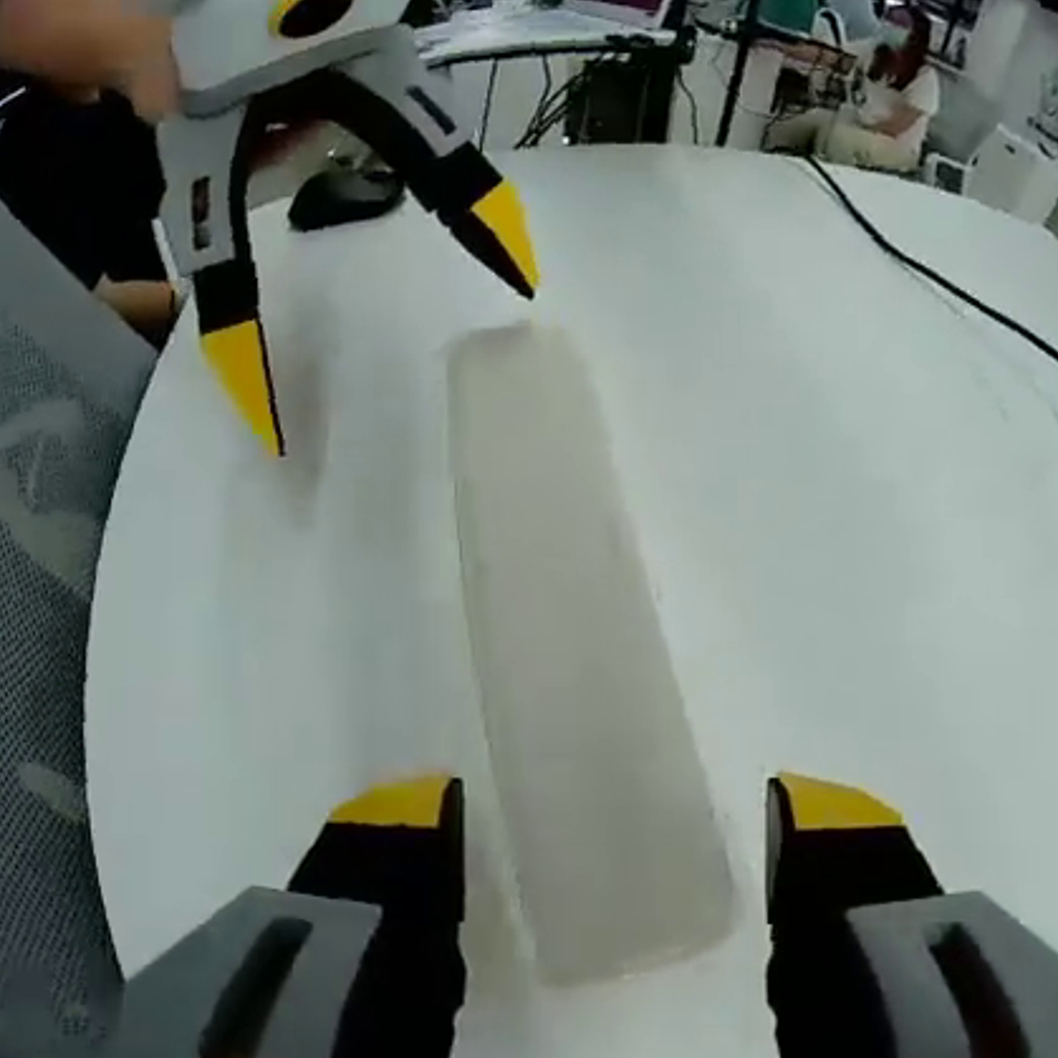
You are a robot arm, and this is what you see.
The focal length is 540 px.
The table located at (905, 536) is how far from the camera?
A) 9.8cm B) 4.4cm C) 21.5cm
C
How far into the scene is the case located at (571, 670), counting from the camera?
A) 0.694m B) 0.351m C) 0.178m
C
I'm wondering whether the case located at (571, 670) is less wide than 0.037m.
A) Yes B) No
B
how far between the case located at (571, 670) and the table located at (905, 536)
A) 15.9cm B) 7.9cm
A
